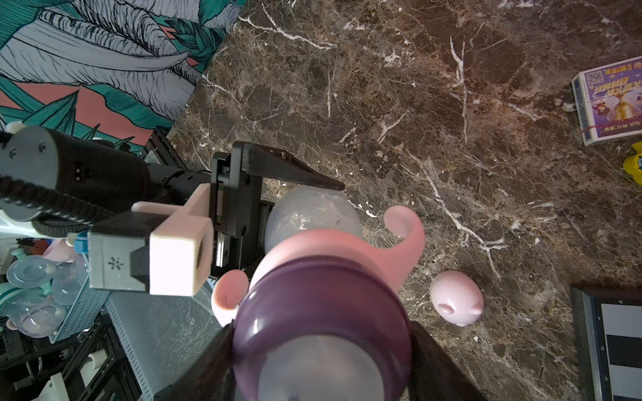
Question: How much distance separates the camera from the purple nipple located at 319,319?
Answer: About 0.066 m

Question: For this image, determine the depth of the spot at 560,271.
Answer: About 0.304 m

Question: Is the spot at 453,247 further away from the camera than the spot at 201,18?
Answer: No

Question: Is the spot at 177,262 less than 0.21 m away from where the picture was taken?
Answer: Yes

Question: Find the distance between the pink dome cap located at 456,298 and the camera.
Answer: About 0.308 m

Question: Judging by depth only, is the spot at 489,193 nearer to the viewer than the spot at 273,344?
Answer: No

